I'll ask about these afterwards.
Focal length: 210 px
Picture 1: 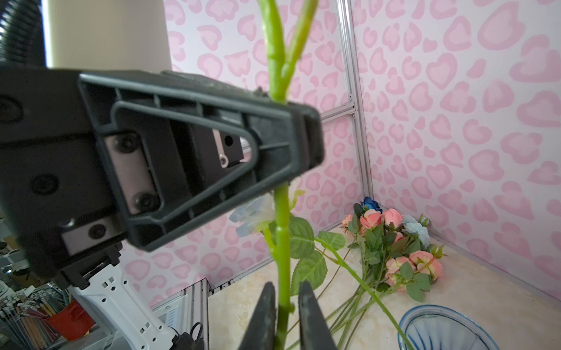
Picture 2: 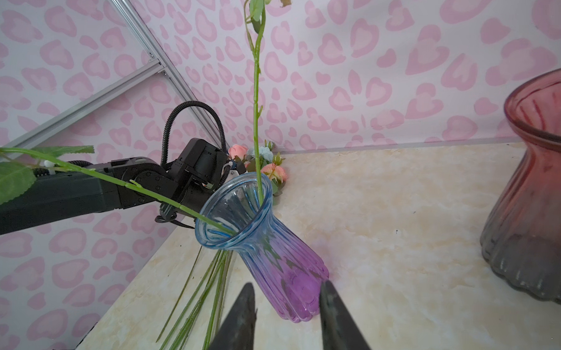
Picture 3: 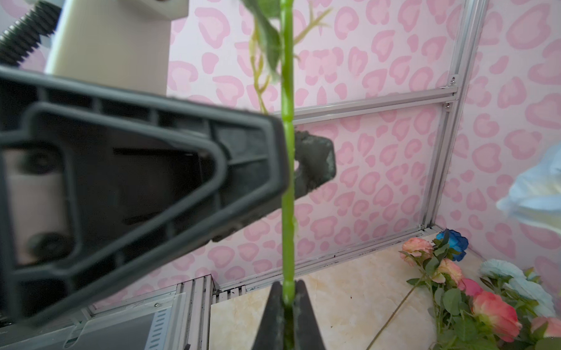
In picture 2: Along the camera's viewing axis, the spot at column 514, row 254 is 222 millimeters out.
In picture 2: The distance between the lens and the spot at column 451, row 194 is 358 millimeters.
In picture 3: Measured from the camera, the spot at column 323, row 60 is 470 millimeters away.
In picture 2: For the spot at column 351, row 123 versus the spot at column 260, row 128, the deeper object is the spot at column 260, row 128.
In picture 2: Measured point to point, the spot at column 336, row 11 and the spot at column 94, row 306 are 950 millimeters apart.
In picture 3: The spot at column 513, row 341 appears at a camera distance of 372 millimeters.
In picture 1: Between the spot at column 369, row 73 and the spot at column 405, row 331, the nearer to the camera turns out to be the spot at column 405, row 331.
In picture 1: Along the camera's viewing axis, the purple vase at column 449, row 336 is 265 millimeters out.
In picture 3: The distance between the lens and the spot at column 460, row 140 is 581 millimeters.
